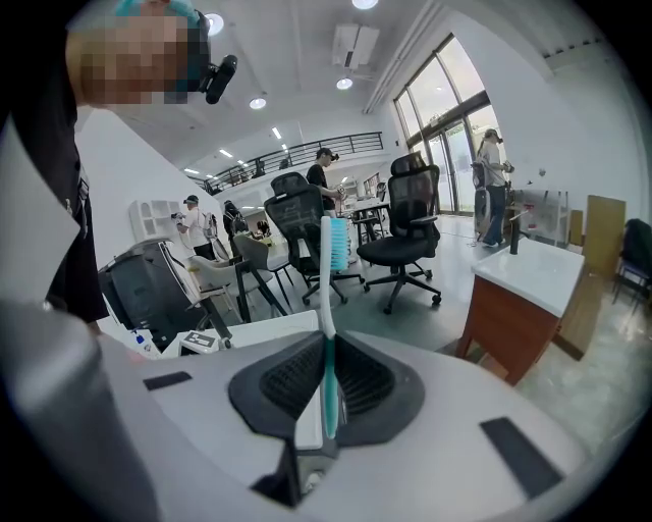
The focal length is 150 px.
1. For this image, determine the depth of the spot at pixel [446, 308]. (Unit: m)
roughly 0.92m
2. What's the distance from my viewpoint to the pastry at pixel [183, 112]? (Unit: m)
I can't spot any pastry.
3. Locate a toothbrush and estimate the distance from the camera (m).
[325, 285], 0.10m
